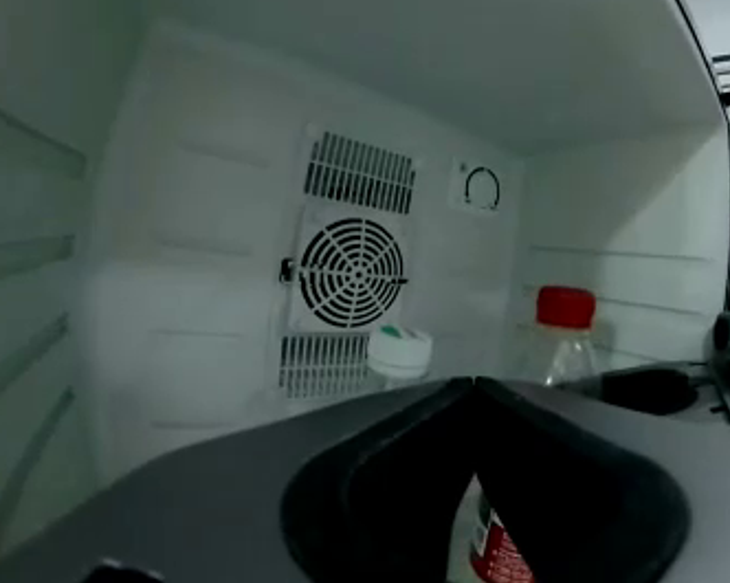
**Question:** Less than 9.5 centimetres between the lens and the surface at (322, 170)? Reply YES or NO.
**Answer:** NO

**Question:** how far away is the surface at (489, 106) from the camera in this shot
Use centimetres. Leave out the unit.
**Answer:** 20.8

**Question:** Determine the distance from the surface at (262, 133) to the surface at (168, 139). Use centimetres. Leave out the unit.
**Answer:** 5.9

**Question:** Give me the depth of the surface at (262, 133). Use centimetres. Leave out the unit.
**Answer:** 20.9

